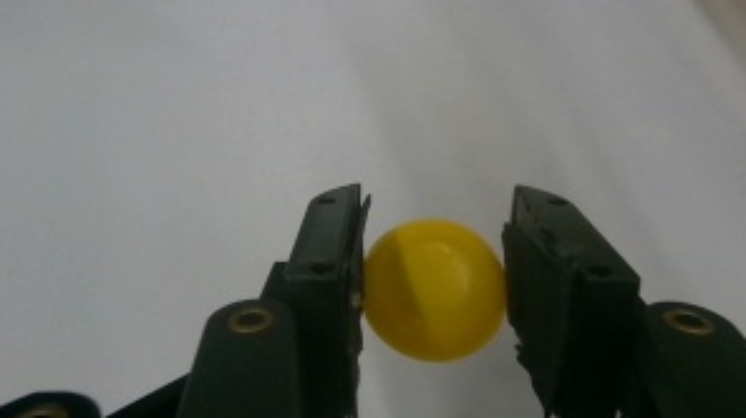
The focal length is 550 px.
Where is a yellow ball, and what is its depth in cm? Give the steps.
Pixel: (432, 268)
Edge pixels: (367, 286), (505, 295)
Size in the image = √((505 − 367)² + (295 − 286)²) = 138 px
Real size ≈ 2.2 cm
Distance from the camera = focal length × real size ÷ size in the image = 550 × 2.2 ÷ 138 = 8.8 cm
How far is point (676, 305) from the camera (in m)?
0.073
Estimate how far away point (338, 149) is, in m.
0.202
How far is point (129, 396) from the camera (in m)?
0.170
